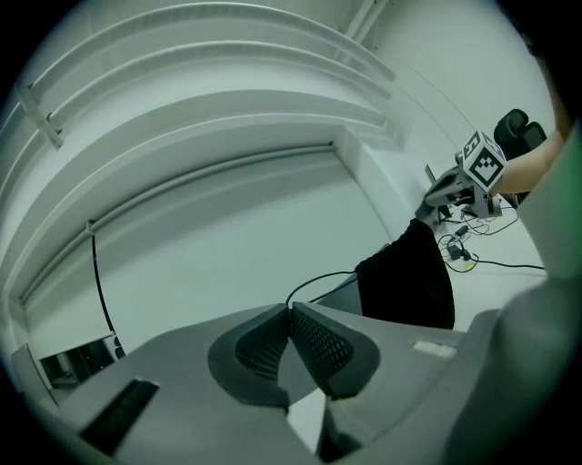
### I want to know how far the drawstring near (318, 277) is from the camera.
633 mm

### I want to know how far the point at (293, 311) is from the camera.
100 mm

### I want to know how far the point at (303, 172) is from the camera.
826 mm

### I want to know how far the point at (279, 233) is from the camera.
652 mm

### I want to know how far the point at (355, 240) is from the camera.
773 mm

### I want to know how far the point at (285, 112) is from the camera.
720 mm

